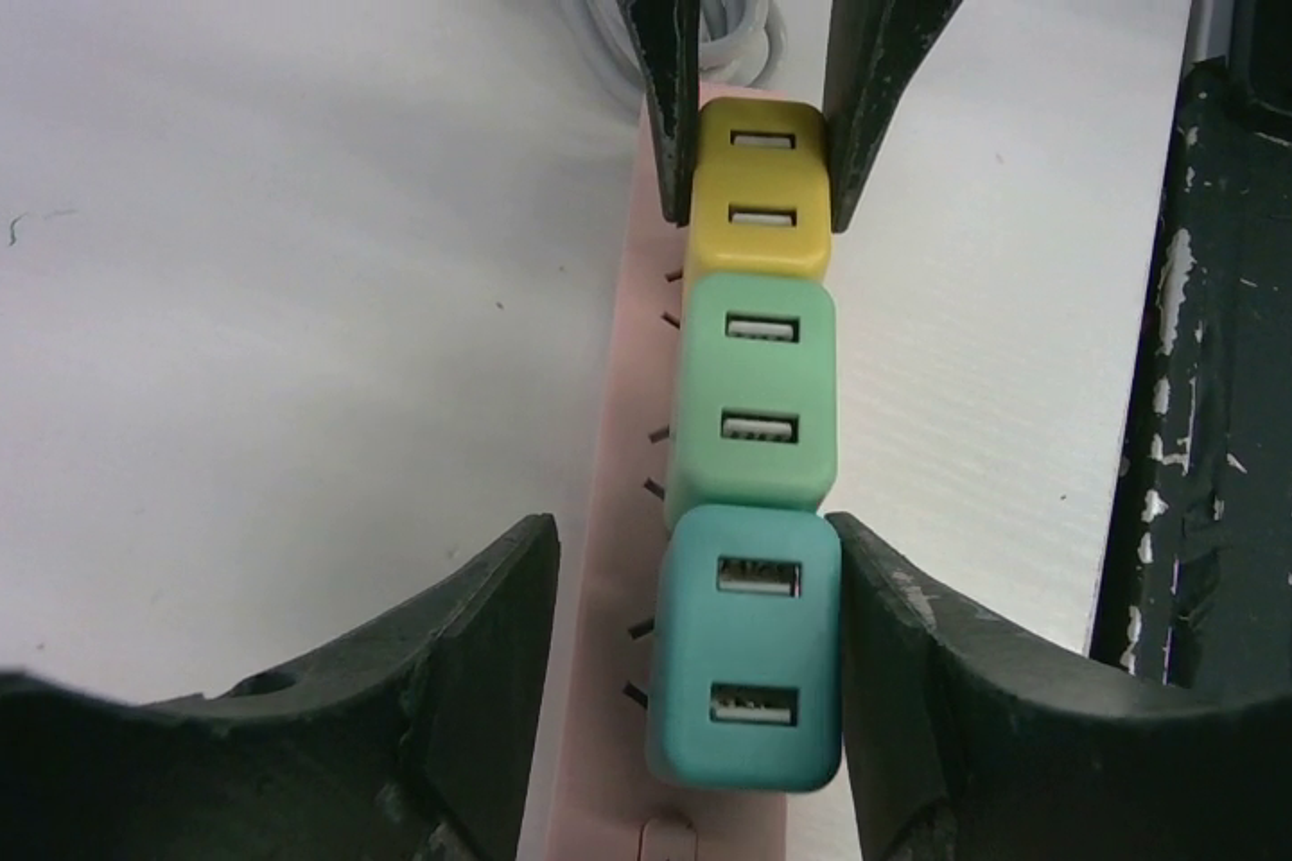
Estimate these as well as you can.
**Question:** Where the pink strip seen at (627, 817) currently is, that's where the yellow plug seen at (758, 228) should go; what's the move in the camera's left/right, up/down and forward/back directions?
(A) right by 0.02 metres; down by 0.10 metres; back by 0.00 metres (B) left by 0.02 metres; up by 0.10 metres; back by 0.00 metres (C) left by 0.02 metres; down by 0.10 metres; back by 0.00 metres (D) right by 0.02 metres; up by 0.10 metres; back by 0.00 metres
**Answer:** C

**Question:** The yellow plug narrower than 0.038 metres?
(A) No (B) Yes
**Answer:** B

